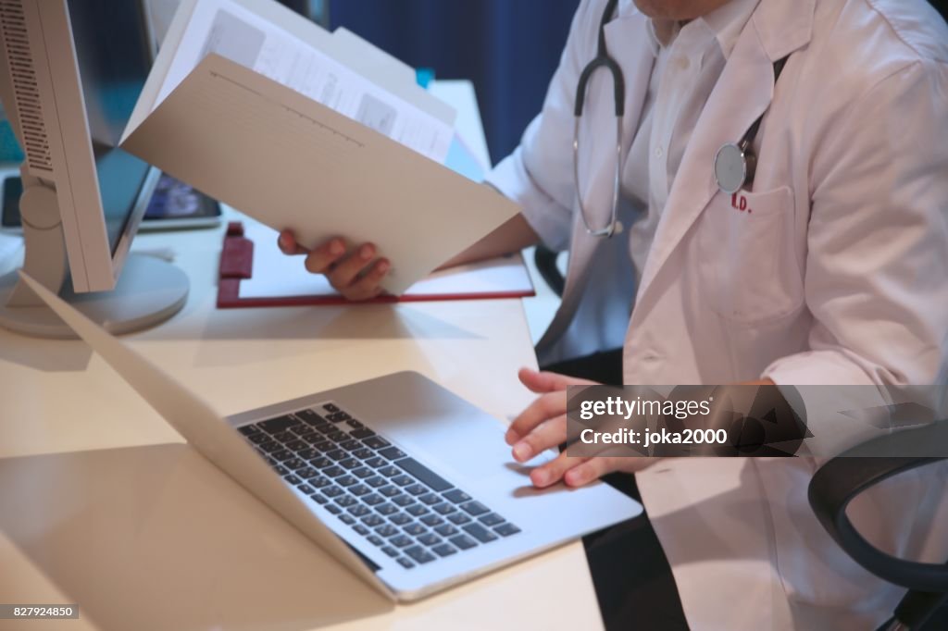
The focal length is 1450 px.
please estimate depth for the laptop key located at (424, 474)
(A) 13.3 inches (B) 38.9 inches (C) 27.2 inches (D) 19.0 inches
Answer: (B)
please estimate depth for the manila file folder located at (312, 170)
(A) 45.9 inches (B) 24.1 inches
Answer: (A)
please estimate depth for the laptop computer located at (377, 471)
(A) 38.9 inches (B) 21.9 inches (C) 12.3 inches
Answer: (A)
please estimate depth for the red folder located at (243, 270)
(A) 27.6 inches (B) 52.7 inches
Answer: (B)
